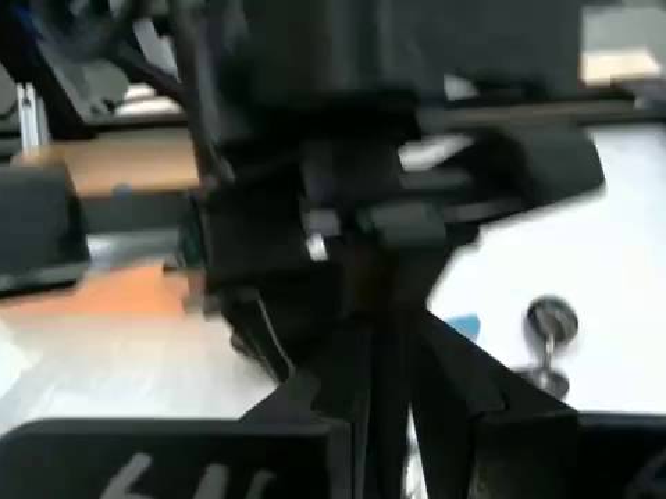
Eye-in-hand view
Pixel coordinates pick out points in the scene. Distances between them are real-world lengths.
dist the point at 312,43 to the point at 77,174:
55.0 cm
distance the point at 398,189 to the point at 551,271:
34.8 cm
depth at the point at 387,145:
11.2 cm
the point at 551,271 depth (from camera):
40.7 cm
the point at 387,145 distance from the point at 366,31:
3.5 cm
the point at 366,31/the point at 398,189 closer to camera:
The point at 366,31
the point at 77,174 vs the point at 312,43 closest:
The point at 312,43
